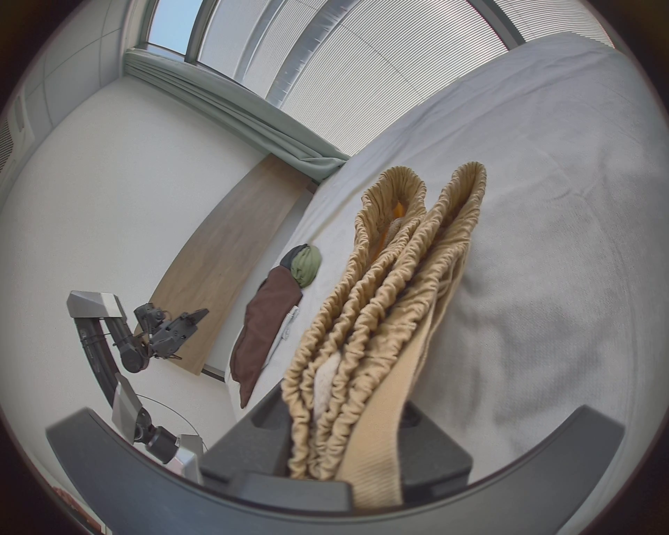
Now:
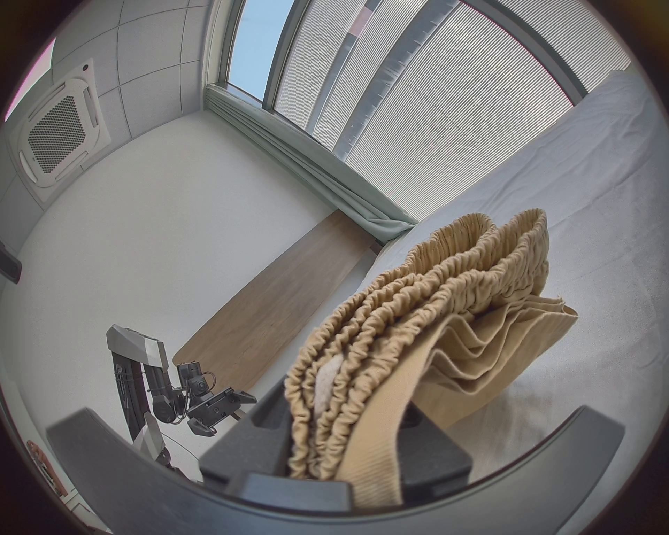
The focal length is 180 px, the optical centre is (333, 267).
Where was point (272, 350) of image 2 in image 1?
[225, 299]
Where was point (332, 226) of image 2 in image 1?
[266, 171]
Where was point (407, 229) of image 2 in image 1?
[339, 165]
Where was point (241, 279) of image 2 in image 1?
[182, 237]
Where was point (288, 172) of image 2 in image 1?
[216, 122]
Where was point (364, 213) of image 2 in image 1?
[298, 154]
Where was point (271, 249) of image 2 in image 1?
[207, 201]
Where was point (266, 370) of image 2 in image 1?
[224, 319]
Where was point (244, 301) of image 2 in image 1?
[188, 256]
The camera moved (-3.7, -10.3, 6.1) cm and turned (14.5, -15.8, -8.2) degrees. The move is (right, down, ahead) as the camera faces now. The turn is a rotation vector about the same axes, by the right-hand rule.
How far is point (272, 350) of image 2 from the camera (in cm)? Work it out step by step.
Match in image 1: (225, 299)
Lens distortion: too large to triangulate
Depth by eye ≈ 84.2 cm
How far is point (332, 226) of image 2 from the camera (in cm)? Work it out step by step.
Match in image 1: (266, 171)
Lens distortion: too large to triangulate
Depth by eye ≈ 130.1 cm
